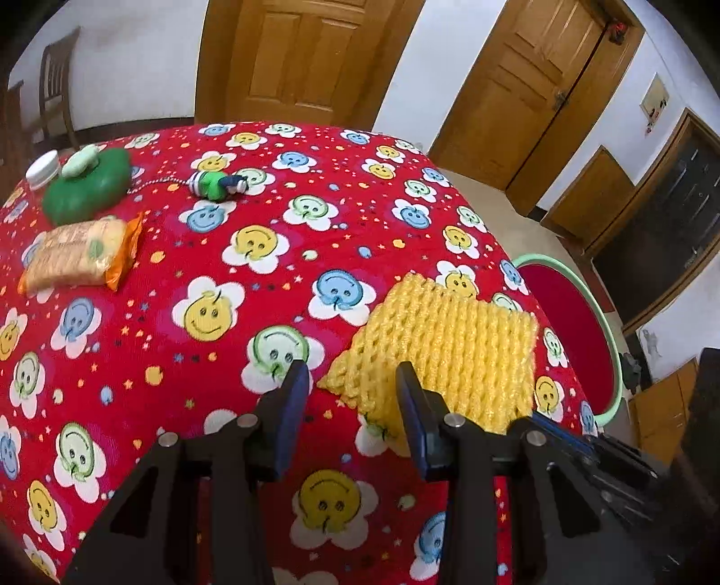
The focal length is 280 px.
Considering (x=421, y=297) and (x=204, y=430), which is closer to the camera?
(x=204, y=430)

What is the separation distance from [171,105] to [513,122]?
2107mm

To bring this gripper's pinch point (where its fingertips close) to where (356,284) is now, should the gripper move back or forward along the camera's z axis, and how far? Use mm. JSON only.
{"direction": "forward", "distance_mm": 30}

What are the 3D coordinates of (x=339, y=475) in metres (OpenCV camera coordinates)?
(-0.007, 0.074, 0.098)

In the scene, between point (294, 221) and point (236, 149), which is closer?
point (294, 221)

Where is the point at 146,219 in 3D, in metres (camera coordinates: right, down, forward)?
(-0.142, -0.053, 0.141)

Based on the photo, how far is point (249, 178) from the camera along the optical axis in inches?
7.50

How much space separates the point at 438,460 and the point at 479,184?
212.4 centimetres

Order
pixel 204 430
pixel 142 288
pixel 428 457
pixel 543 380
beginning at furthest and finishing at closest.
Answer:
pixel 543 380 > pixel 142 288 > pixel 204 430 > pixel 428 457

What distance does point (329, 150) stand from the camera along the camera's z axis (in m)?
0.252

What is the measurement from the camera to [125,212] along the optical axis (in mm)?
140

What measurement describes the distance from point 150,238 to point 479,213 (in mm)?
1690

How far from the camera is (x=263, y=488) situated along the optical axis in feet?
0.283

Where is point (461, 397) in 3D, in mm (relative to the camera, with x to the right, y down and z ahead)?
(51, 49, 124)

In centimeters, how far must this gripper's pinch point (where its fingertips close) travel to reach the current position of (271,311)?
5.2

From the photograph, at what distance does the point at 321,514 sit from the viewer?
86 mm

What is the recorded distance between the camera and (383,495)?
9.7 cm

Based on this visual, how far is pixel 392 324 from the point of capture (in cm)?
14.6

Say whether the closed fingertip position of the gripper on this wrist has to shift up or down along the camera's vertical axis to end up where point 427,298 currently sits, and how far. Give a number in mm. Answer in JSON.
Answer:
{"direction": "up", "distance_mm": 34}

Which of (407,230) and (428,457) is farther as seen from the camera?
(407,230)

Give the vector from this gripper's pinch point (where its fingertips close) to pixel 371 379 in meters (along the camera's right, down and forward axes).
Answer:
(0.007, 0.003, -0.005)

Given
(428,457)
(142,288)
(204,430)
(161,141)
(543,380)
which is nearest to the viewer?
(428,457)

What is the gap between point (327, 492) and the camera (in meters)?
0.093

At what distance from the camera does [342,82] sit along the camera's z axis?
1174mm

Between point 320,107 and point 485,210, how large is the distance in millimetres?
1185

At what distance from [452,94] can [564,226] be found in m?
1.543

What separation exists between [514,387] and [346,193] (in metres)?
0.182
